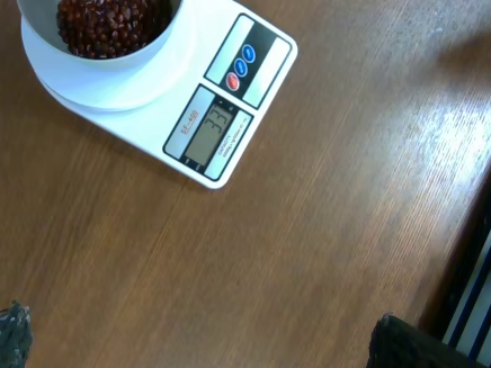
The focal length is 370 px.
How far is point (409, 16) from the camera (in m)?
0.346
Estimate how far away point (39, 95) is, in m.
0.335
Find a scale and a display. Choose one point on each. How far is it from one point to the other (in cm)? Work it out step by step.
Scale: at (181, 105), depth ≈ 31.4 cm
Display: at (214, 125), depth ≈ 31.8 cm
Gap across the image ≈ 3.3 cm
Depth gap = 31.8 - 31.4 = 0.4 cm
Total distance = √(gap across the image² + depth gap²) = √(3.3² + 0.4²) = 3.3 cm
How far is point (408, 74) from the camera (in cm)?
34.3
